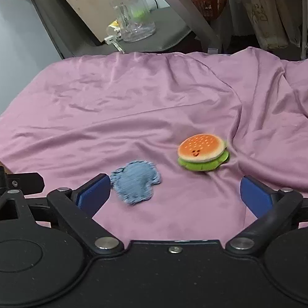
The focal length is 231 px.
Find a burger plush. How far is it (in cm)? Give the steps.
Pixel: (202, 152)
Opposite edges: (177, 152), (228, 152)
Apparent size = 228 - 177 = 51 px
Physical size ≈ 6.2 cm
Distance = focal length × physical size / apparent size = 231 × 6.2 / 51 = 28.1 cm
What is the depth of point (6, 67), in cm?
125.3
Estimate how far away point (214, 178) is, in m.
0.26
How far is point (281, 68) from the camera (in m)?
0.33
